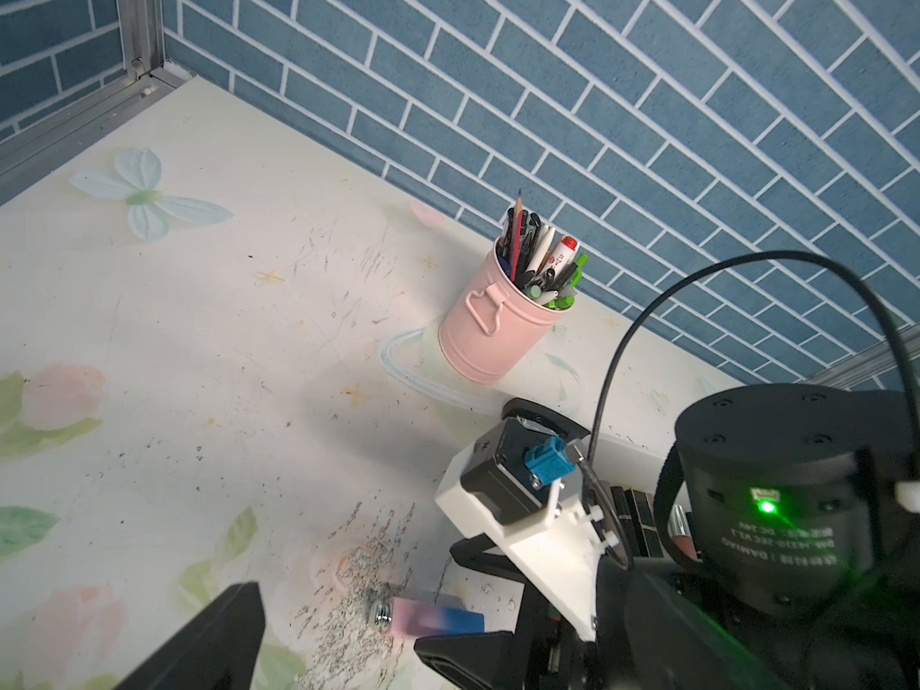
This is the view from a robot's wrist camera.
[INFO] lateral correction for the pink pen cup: Right
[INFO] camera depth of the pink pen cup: 14.0 inches
